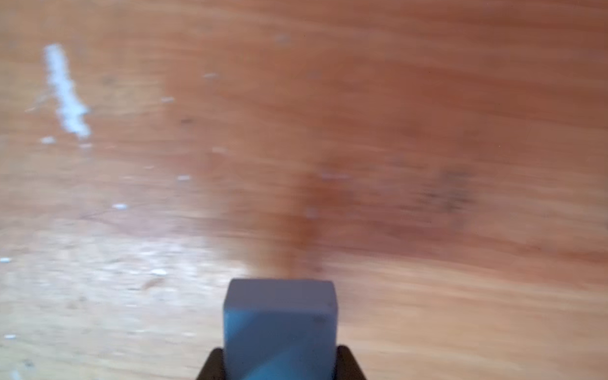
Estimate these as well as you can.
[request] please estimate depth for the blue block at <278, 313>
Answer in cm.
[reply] 7.7 cm
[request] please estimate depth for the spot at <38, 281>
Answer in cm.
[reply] 11.9 cm
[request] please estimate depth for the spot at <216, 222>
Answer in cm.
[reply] 12.2 cm
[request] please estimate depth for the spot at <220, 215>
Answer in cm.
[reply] 12.2 cm
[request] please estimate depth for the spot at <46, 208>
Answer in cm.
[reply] 11.3 cm
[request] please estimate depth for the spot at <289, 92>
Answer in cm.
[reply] 11.4 cm
